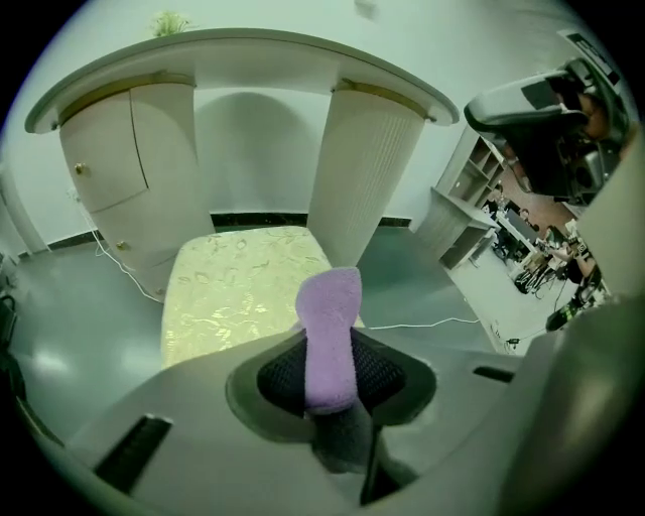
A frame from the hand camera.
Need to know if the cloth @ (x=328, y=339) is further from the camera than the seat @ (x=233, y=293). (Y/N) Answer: N
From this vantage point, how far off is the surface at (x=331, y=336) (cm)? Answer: About 9.2 centimeters
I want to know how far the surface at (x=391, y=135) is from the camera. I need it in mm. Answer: About 296 millimeters
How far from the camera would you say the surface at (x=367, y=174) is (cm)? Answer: About 37.2 centimeters
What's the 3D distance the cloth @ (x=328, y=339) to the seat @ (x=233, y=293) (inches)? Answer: About 5.6 inches
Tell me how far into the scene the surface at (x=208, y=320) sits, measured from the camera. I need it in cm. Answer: About 14.1 centimeters
